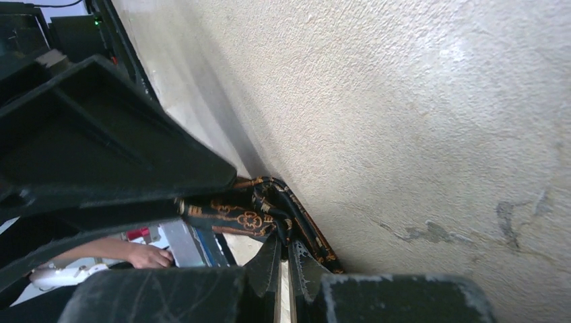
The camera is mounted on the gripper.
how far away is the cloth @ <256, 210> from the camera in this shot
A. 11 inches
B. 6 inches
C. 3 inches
B
